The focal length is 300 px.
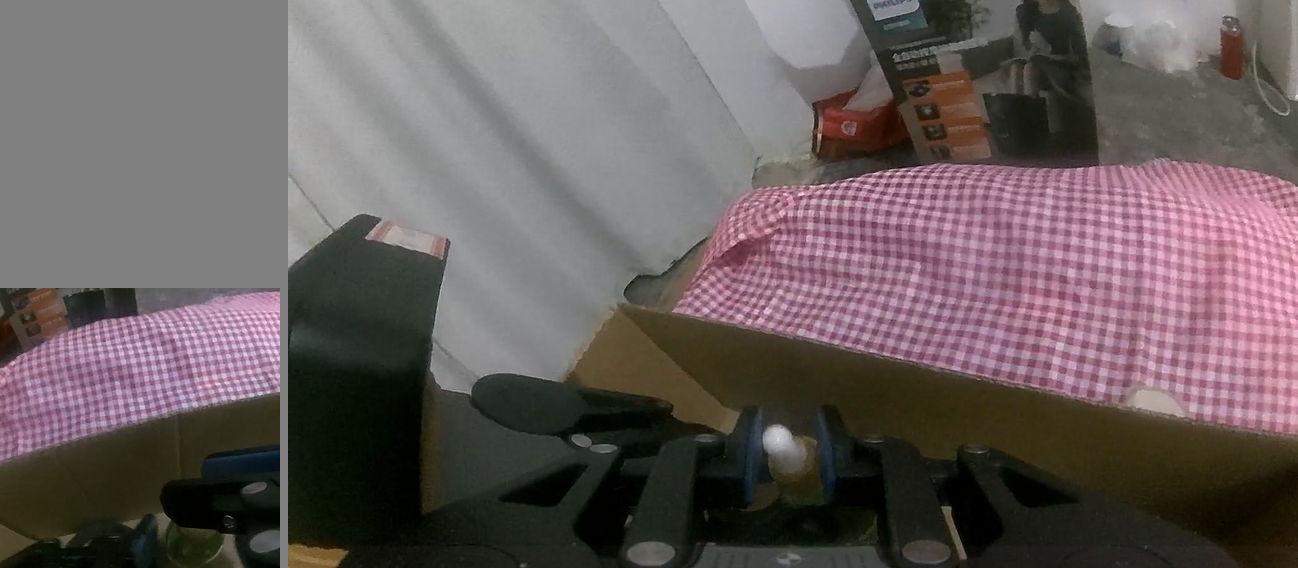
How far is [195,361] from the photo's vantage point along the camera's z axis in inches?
9.38

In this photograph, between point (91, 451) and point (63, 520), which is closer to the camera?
point (91, 451)

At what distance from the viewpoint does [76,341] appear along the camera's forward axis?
261 mm

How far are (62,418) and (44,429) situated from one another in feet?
0.056

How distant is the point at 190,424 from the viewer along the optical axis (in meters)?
0.118

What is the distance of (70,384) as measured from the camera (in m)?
0.242

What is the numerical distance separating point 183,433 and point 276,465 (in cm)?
4.6

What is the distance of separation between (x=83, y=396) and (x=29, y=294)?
26.85 inches

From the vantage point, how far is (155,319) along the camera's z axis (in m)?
0.268

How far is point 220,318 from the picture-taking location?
26.6 centimetres

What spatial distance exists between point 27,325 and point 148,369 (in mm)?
737

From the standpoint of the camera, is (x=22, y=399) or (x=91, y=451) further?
(x=22, y=399)

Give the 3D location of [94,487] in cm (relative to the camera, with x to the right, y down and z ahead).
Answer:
(-2.3, 2.9, 14.3)

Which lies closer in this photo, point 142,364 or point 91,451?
point 91,451

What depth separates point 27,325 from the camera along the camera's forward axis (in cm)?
82.3

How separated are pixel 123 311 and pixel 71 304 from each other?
0.602 feet

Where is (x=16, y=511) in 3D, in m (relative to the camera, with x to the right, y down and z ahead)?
(-0.069, 0.043, 0.146)

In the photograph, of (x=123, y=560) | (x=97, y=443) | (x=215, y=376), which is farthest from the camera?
(x=215, y=376)

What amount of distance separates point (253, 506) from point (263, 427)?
0.239ft

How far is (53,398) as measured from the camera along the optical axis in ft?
0.788

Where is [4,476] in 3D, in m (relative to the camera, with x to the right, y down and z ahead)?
(-0.062, 0.020, 0.121)

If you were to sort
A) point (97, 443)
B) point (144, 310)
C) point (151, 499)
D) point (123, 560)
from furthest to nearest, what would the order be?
point (144, 310)
point (151, 499)
point (97, 443)
point (123, 560)

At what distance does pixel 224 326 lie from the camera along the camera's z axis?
25.8cm
